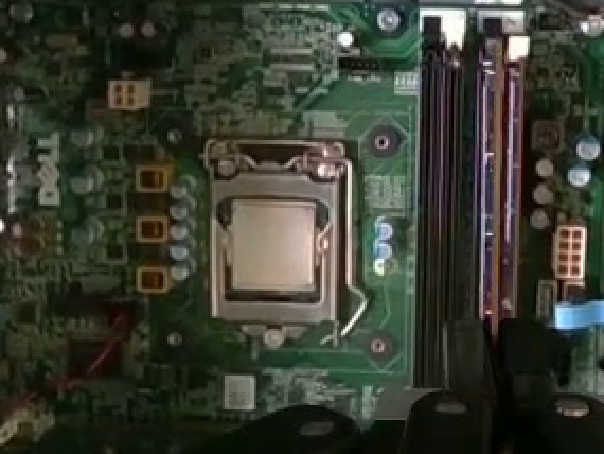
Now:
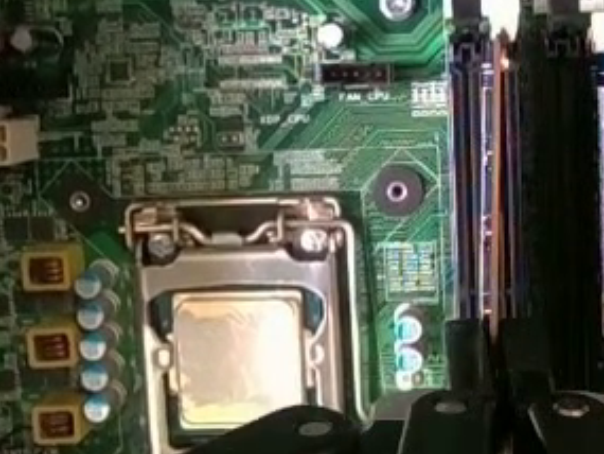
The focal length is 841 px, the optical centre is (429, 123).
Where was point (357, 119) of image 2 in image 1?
[358, 94]
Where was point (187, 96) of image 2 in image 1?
[249, 72]
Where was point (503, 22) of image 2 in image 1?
[454, 38]
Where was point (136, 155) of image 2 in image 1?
[213, 108]
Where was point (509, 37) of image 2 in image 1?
[458, 47]
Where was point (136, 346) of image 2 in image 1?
[205, 234]
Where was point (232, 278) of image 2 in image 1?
[271, 191]
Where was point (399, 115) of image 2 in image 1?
[386, 93]
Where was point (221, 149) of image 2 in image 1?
[269, 107]
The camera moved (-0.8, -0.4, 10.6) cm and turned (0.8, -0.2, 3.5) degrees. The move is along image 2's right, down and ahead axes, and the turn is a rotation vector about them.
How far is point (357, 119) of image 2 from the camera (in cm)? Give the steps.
Match in image 1: (358, 94)
Lens distortion: small
Corrected for the turn = (358, 94) rotated by (-0.8, 0.2, -3.5) degrees = (360, 110)
Parallax in y = 110 − 119 = -9 px, too small to triangulate
Depth ≈ 19.4 cm
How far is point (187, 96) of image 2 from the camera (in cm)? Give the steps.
Match in image 1: (249, 72)
Lens distortion: small
Corrected for the turn = (249, 72) rotated by (-0.8, 0.2, -3.5) degrees = (250, 95)
Parallax in x = 250 − 187 = 63 px
Pixels from centre = 250 − 429 = -179 px
Depth = (focal length × move right − pixels from centre × move ahead) ÷ parallax = (841 × (-0.8) − (-179) × 10.6) ÷ 63 = (-672.8 − (-1897.4)) ÷ 63 = 1224.6 ÷ 63 = 19.4 cm
